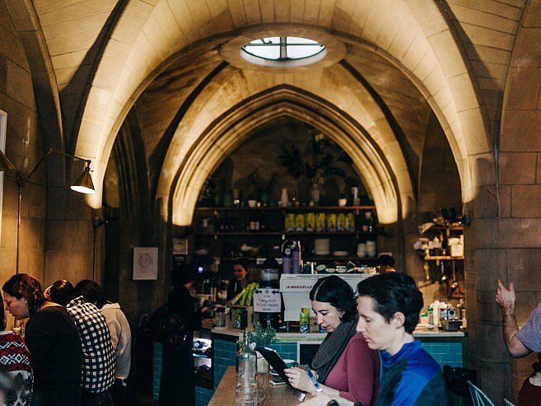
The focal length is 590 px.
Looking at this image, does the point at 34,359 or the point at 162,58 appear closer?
the point at 34,359

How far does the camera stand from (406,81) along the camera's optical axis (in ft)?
25.8

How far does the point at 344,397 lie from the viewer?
2.51 metres

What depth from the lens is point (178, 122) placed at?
8750mm

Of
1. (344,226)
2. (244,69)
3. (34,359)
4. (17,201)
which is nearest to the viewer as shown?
(34,359)

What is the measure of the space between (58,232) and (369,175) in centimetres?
579

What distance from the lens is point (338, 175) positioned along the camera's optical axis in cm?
1036

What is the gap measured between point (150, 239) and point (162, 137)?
1.52 meters

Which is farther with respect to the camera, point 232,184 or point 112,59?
point 232,184

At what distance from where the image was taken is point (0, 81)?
4.48 meters

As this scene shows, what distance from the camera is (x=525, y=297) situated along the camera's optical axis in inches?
207

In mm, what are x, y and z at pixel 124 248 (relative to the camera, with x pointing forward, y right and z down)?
(8770, -2152, 669)

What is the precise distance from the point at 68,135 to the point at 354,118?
16.5ft

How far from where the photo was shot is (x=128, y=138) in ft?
27.7

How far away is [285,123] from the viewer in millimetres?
10778

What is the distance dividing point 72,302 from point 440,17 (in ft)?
12.6

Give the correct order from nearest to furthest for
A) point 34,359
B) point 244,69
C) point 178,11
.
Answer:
point 34,359
point 178,11
point 244,69

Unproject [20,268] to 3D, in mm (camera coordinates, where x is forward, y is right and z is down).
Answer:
(4787, -2005, 523)

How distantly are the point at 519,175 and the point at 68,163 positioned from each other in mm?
4128

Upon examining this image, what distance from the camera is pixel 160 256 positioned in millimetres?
8950

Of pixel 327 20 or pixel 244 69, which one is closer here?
pixel 327 20

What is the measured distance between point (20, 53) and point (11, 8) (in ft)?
1.18

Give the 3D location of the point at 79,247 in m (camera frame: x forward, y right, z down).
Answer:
(5.42, -1.74, 0.41)
